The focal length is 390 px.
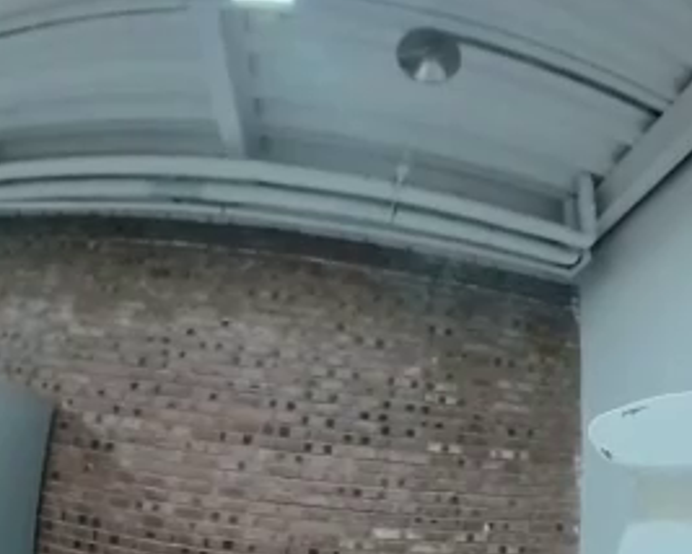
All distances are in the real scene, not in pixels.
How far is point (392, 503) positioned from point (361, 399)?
0.491m

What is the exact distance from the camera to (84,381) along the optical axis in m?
1.711

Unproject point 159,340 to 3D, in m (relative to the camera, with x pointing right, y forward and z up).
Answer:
(-0.888, 1.820, -0.261)

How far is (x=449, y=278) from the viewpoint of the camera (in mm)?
2047

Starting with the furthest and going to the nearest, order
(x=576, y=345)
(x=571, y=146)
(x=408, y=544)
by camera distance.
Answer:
(x=576, y=345), (x=571, y=146), (x=408, y=544)

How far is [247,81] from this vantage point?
1740 millimetres

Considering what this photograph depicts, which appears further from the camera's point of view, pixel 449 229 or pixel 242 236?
pixel 242 236

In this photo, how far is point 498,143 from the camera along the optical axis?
1.836m

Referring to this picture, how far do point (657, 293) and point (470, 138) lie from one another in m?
1.115

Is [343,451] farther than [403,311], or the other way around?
[403,311]

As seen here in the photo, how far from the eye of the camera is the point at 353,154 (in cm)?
209.2

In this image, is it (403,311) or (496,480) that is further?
(403,311)

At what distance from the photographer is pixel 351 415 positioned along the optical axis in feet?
5.471

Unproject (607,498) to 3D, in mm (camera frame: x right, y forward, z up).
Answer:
(1168, 1289, -941)

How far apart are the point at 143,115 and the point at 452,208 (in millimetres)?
1599

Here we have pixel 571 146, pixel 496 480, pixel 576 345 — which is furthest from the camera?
pixel 576 345

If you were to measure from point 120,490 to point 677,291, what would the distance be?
2514 millimetres

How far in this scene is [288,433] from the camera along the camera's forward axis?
1621 millimetres

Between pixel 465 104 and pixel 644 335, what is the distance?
128.5cm

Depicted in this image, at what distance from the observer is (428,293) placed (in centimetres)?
199.3

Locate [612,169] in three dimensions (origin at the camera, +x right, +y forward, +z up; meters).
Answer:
(1.279, 1.730, 0.618)

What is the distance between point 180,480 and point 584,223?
2220 millimetres

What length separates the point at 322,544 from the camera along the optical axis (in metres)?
1.383
